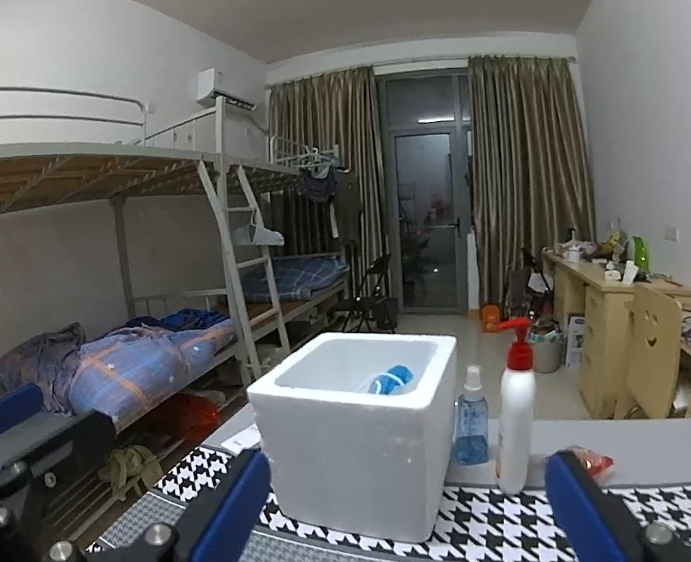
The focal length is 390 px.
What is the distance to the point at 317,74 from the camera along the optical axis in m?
3.899

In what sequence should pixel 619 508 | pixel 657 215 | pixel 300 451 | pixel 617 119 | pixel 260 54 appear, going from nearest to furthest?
1. pixel 619 508
2. pixel 300 451
3. pixel 657 215
4. pixel 617 119
5. pixel 260 54

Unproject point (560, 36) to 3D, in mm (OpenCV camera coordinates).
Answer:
(2030, -2703, 2993)

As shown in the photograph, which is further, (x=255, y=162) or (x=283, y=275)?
(x=283, y=275)

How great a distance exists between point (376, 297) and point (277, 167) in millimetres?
1416

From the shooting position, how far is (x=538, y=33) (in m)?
3.067

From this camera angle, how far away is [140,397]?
119.3cm

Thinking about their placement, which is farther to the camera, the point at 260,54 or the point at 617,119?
the point at 260,54

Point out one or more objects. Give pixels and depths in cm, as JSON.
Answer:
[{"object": "blue spray bottle", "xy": [470, 419], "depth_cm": 41.9}]

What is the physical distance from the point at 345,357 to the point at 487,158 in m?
3.534

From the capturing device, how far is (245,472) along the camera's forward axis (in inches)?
3.84

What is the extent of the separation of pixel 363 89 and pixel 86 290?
315.9 cm

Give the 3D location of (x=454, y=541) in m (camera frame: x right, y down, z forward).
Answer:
(0.099, 0.249, 0.301)

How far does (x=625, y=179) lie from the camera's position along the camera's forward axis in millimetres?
2307

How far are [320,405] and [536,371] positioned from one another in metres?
2.443

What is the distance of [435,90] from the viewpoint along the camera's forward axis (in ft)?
12.123

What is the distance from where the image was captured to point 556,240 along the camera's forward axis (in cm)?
334.4

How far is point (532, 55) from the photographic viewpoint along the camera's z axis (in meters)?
3.133
